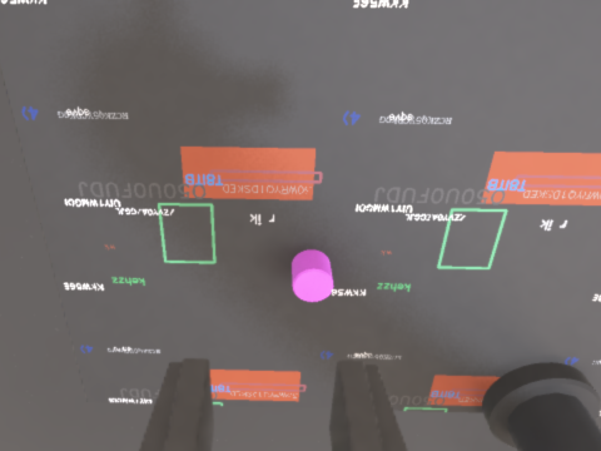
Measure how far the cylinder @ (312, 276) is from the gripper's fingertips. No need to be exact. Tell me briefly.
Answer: About 9 inches straight-line.
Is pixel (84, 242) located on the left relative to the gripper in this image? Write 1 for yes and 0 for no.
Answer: 1
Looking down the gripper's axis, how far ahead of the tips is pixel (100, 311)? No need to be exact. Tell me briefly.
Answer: Roughly 9 inches.
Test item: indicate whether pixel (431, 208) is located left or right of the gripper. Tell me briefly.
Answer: Right, I think.
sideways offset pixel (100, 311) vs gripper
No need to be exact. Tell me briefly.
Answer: About 5 inches to the left.
